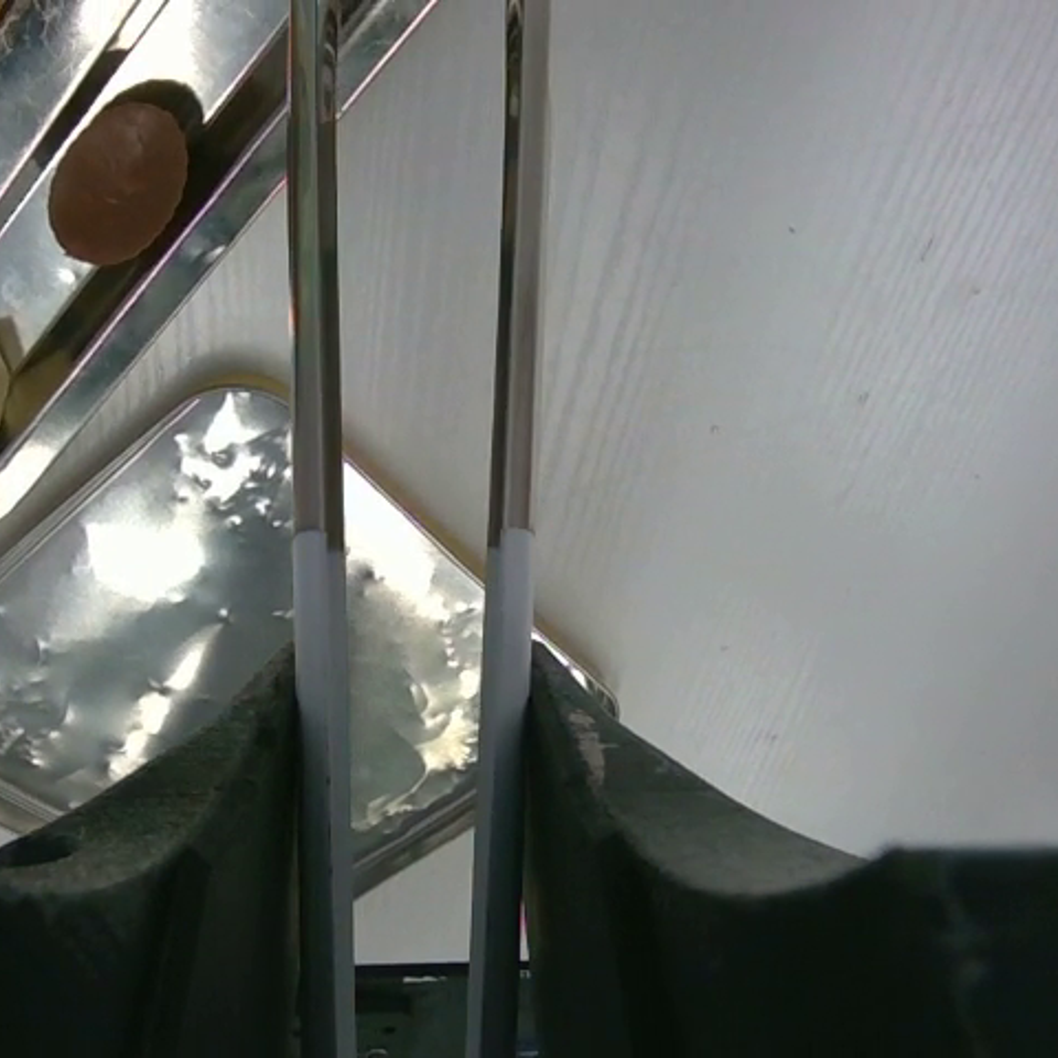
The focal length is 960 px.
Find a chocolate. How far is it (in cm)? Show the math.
Location: (117, 186)
Endpoints: (82, 258), (157, 108)
Size in the image = √((157 - 82)² + (258 - 108)²) = 168 px
True size ≈ 3.5 cm
Depth = focal length × true size / size in the image = 960 × 3.5 / 168 = 20.0 cm
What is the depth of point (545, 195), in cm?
22.2
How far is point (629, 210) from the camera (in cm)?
23.3
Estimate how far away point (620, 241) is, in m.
0.24
